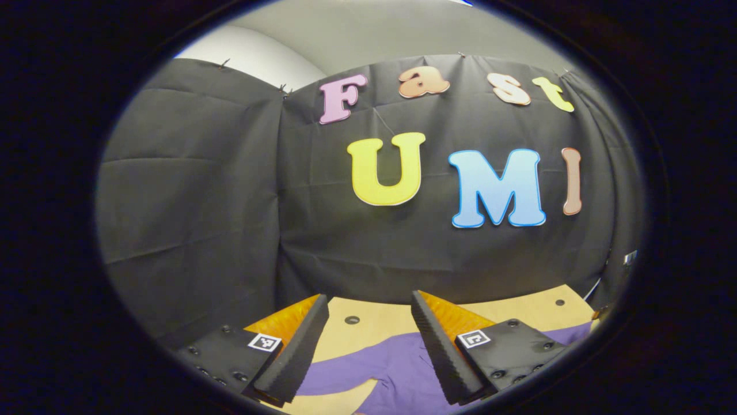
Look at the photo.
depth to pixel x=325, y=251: 0.915 m
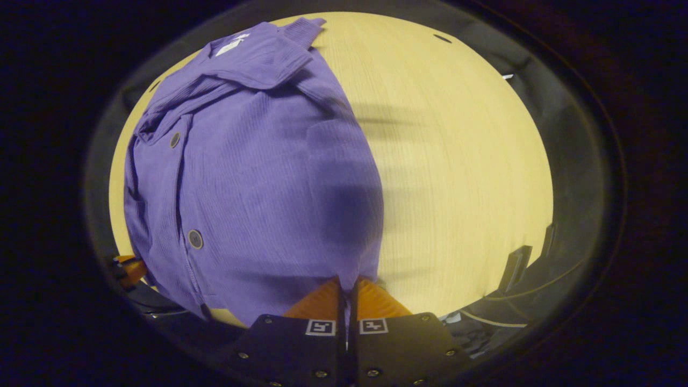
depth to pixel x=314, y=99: 0.119 m
